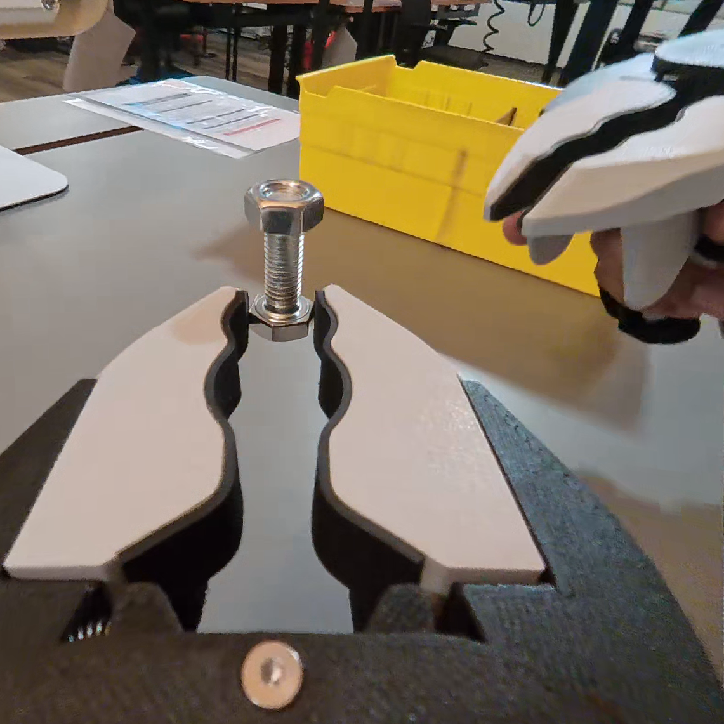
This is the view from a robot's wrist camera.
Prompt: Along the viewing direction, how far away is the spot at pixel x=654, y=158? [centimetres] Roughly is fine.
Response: Approximately 15 cm.

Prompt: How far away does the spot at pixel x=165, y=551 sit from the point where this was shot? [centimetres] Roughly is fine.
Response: The camera is 7 cm from the spot at pixel x=165, y=551.

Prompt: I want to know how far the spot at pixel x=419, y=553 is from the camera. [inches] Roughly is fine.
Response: Close to 3 in.

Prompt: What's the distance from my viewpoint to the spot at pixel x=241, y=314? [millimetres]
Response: I'd say 118 mm.

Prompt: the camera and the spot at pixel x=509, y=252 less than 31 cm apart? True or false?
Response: false

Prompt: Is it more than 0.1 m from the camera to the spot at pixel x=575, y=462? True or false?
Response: true

